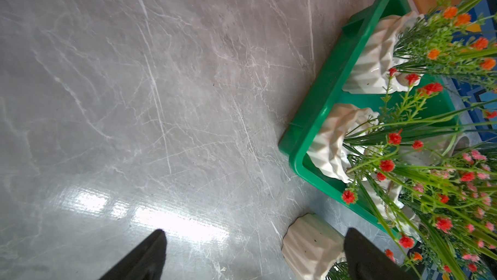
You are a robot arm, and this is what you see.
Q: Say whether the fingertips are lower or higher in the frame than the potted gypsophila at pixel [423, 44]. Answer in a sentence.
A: The fingertips are lower in the frame.
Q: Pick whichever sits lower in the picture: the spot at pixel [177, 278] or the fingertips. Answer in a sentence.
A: In the picture, the spot at pixel [177, 278] appears lower than the fingertips.
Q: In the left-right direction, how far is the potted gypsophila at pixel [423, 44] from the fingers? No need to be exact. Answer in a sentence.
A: Seen from the wrist camera, the potted gypsophila at pixel [423, 44] is offset from the fingertips by 0.16 m to the right.
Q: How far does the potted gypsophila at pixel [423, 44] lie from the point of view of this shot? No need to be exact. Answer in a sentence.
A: The z-distance from the camera to the potted gypsophila at pixel [423, 44] is 0.17 m.
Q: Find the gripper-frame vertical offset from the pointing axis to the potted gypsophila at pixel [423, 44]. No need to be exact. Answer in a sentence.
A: On the wrist cam picture, the potted gypsophila at pixel [423, 44] is away from where the fingers aim, vertically, by 0.08 m up.
